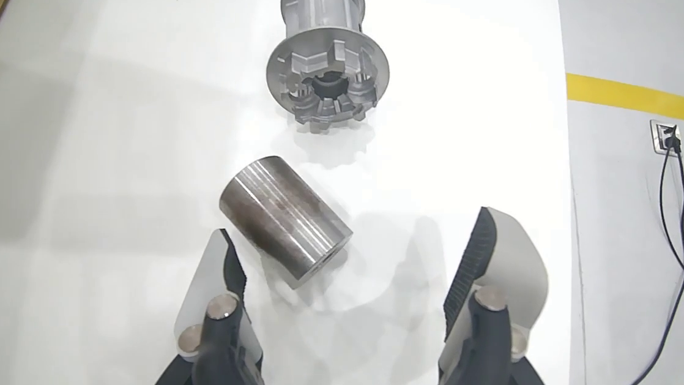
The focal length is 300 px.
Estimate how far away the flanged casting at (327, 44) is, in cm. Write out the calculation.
Real size ≈ 4.6 cm
Endpoints: (266, 67), (362, 32)
Size in the image = √((362 - 266)² + (67 - 32)²) = 102 px
Distance = focal length × real size / size in the image = 300 × 4.6 / 102 = 13.5 cm
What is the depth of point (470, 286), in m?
0.091
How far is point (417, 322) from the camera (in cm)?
15.3
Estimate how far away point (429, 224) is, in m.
0.163
